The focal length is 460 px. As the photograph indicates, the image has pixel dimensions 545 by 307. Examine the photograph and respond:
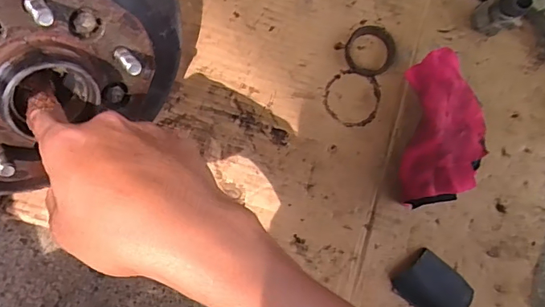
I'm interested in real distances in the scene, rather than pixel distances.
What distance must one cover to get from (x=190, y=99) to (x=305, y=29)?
13.6 centimetres

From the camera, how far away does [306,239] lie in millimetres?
456

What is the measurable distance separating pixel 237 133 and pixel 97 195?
0.235 m

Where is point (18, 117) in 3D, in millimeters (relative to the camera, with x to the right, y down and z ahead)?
(-162, -23, 293)

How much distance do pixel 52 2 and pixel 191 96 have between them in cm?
18.2

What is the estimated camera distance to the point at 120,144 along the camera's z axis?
25.2 centimetres

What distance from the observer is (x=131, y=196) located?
0.757 feet

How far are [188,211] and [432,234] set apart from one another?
1.036 feet

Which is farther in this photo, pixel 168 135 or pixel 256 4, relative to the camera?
pixel 256 4

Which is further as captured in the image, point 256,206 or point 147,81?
point 256,206

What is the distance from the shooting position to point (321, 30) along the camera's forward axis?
468mm

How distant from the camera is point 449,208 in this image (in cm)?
46.6

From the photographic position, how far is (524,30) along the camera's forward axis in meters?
0.484

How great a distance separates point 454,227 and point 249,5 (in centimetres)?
30.7

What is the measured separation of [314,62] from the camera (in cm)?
46.6

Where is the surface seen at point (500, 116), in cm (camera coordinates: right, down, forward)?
(23.8, -3.8, 47.9)

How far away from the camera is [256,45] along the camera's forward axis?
461 mm

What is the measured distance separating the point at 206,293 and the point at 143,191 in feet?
0.196

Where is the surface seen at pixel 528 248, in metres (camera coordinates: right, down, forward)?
(0.260, 0.097, 0.466)

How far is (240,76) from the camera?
45.9cm

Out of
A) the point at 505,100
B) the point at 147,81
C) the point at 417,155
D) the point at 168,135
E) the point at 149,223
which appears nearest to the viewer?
the point at 149,223

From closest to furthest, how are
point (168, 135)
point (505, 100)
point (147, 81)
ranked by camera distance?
point (168, 135) → point (147, 81) → point (505, 100)

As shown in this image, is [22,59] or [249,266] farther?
[22,59]
